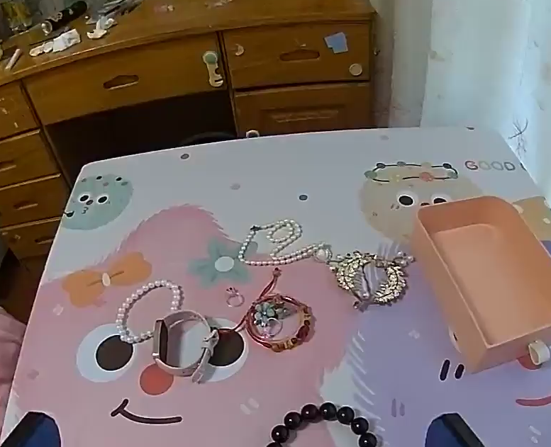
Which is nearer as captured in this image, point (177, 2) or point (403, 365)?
point (403, 365)

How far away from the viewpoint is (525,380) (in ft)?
1.138

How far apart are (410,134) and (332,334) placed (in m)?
0.367

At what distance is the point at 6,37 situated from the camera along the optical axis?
1.180 metres

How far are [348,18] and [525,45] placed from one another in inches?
18.64

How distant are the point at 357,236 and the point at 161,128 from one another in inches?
29.12

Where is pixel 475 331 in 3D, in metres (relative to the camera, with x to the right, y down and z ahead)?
(0.178, 0.088, 0.347)

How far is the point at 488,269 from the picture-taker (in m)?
0.441

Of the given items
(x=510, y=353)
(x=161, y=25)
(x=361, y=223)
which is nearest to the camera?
(x=510, y=353)

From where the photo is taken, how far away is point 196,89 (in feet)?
3.247

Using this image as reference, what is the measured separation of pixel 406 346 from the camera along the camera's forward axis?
0.386 meters

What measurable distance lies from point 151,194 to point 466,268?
0.408m

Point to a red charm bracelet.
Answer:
[278,321]

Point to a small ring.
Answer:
(234, 297)

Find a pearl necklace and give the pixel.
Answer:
(283,239)

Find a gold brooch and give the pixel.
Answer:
(372, 275)

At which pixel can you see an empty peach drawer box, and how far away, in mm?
(496, 282), 429 mm

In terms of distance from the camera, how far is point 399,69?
834 millimetres

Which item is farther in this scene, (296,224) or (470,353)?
(296,224)

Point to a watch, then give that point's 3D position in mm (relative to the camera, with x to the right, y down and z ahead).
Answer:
(186, 346), at (-86, 118, 405)

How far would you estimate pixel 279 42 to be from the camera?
923 millimetres

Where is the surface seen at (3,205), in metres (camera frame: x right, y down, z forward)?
(-0.824, -0.085, 1.151)

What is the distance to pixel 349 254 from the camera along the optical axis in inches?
18.32
